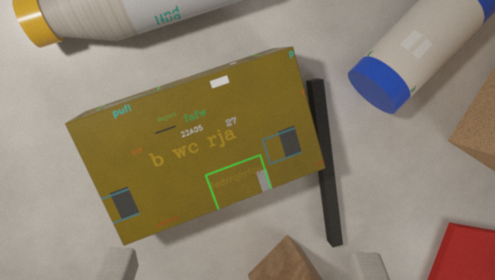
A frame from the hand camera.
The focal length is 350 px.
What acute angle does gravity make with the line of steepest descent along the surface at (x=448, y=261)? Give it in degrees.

90

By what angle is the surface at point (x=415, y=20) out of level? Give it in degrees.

62

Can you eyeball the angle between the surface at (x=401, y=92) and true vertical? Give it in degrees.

75

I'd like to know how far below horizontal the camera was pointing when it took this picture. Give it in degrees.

72

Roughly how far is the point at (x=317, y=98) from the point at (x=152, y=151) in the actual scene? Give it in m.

0.13

